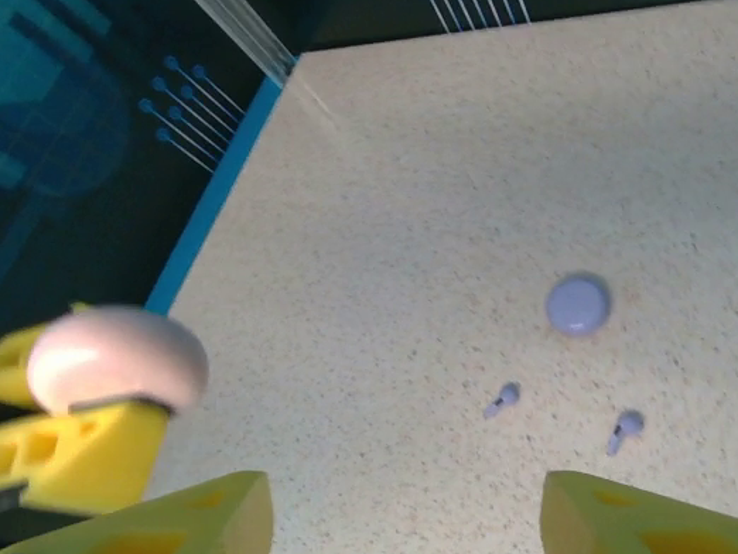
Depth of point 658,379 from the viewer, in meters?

0.395 m.

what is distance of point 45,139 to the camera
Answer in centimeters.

69.4 cm.

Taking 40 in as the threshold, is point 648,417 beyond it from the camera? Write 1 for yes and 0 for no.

0

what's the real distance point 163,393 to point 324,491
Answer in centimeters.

38.1 cm.

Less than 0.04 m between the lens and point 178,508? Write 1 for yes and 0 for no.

0

